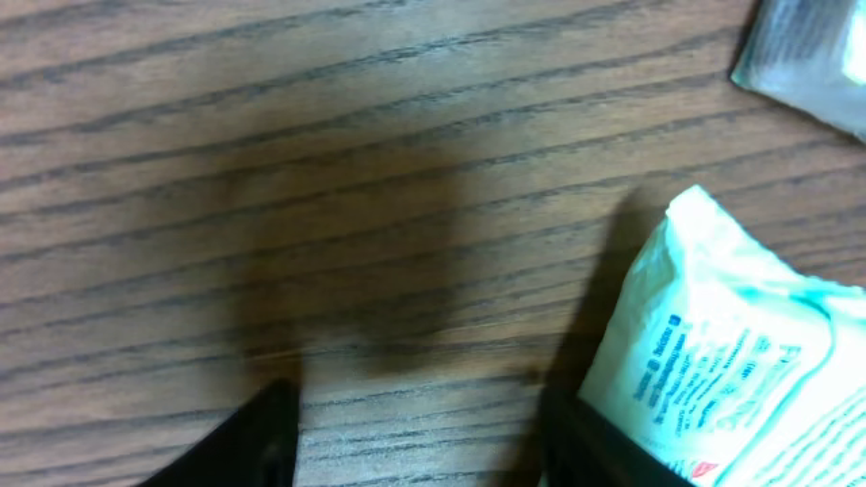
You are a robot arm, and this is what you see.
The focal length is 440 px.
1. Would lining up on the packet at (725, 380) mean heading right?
yes
